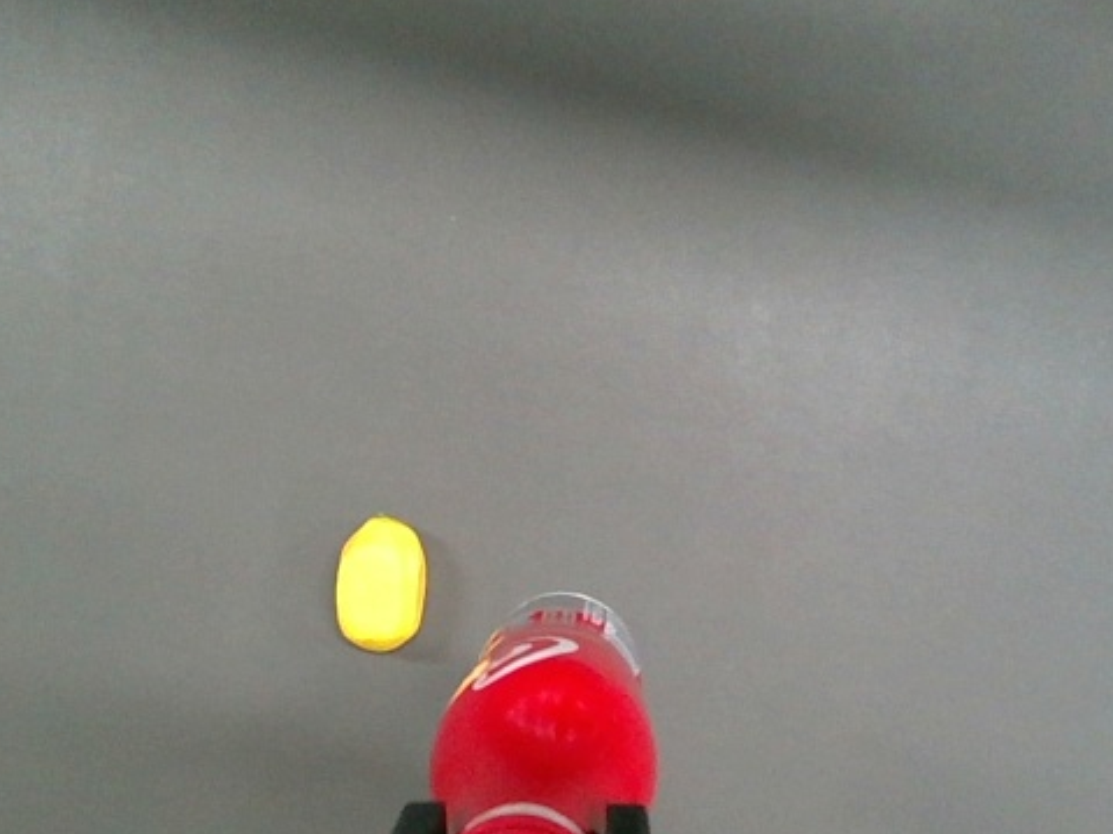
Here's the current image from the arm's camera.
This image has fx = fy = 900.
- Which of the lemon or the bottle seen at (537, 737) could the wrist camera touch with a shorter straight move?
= the bottle
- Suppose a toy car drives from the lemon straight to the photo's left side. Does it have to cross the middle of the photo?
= no
